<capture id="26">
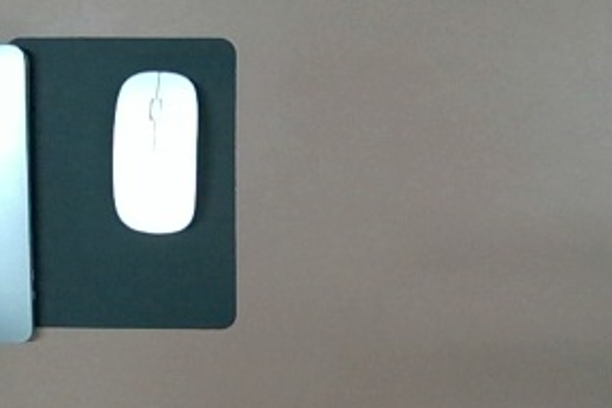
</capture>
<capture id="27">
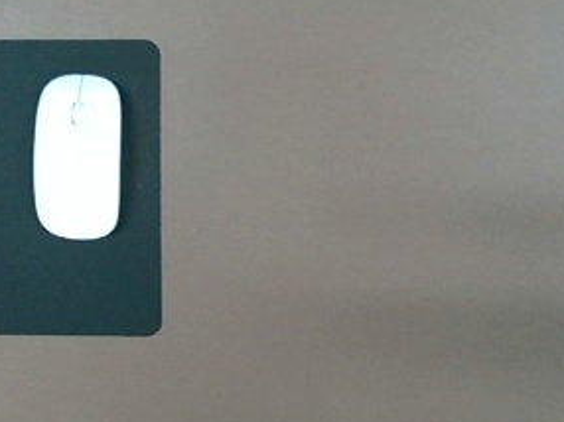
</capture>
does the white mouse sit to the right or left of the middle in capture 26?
left

